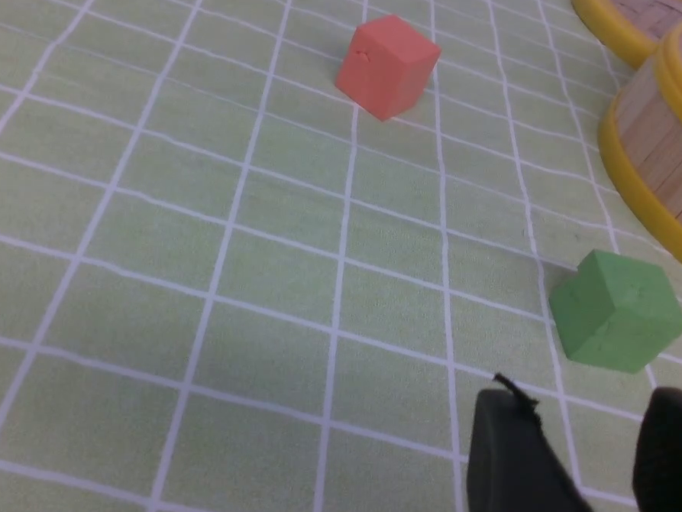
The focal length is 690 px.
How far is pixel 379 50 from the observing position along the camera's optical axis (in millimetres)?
349

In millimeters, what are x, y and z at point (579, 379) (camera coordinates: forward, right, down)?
(289, 98, 51)

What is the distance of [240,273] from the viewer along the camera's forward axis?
0.858 ft

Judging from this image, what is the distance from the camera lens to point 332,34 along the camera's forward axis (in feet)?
1.35

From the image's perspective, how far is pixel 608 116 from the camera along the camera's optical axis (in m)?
0.45

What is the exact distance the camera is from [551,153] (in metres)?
0.41

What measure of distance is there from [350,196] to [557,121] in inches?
7.36

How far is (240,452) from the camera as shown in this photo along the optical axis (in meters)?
0.21

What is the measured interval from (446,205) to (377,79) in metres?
0.08

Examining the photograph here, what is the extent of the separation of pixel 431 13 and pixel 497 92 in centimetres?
8.6

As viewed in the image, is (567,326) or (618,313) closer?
(618,313)

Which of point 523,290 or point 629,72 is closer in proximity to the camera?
point 523,290

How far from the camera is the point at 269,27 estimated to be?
39.0cm

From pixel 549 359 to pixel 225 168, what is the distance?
15.9 cm

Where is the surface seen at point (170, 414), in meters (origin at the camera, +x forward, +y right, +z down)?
(0.213, -0.053, 0.050)

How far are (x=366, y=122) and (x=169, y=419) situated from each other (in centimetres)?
20.3

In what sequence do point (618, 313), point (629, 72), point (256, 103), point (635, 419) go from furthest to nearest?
point (629, 72)
point (256, 103)
point (618, 313)
point (635, 419)

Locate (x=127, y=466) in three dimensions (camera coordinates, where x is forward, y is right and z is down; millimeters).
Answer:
(197, -62, 61)

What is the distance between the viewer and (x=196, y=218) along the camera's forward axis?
27.3cm

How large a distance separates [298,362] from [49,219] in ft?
0.34

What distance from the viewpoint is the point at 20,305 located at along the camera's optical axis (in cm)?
21.9

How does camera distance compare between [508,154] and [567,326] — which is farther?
[508,154]

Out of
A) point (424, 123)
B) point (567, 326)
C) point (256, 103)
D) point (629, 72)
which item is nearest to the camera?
point (567, 326)
